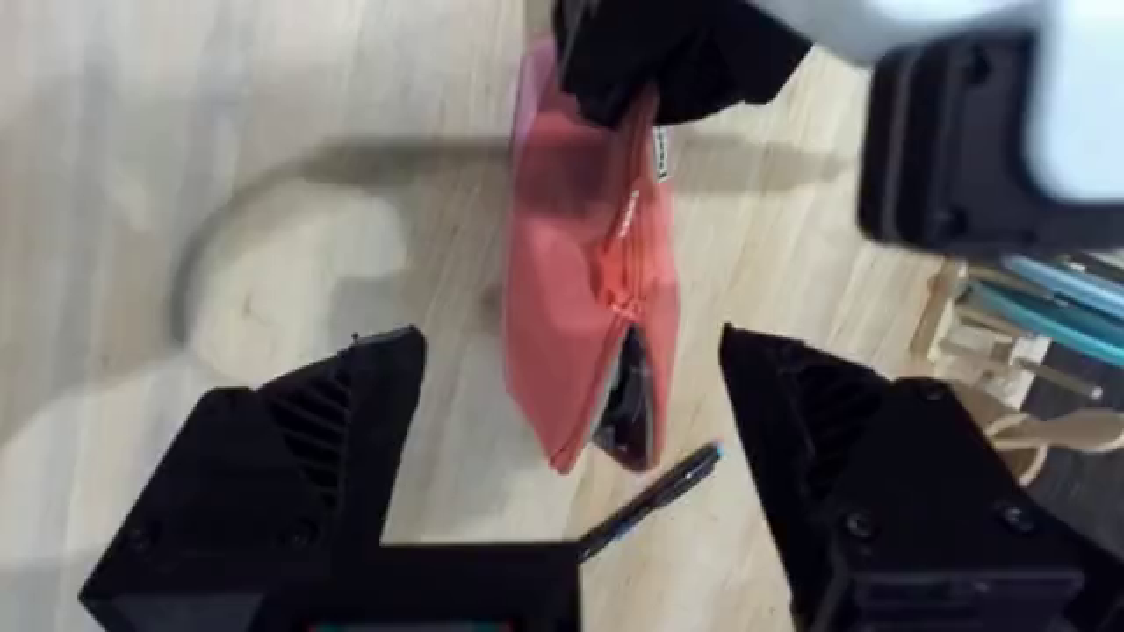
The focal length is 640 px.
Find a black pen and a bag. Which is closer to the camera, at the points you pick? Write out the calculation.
Black pen: at (692, 471), depth ≈ 42.1 cm
Bag: at (590, 292), depth ≈ 30.2 cm
Depths: 30.2 < 42.1
Closer: bag
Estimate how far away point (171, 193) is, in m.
0.324
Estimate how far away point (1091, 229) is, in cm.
7.9
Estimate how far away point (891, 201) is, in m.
0.084
